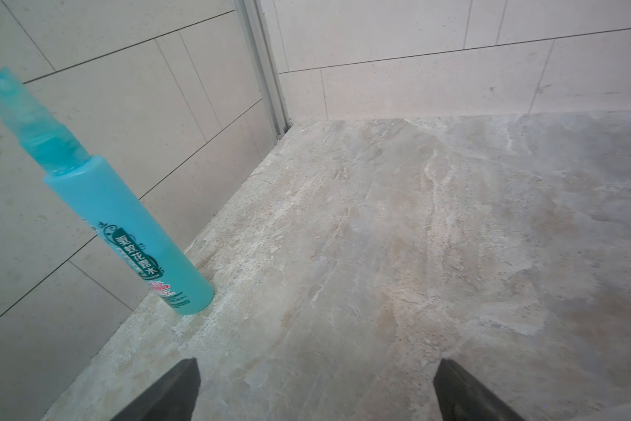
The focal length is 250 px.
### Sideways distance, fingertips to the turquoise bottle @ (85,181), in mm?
Roughly 126 mm to the left.

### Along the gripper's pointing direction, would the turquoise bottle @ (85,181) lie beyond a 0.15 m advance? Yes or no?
No.

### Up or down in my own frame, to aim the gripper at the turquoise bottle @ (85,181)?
Move up.

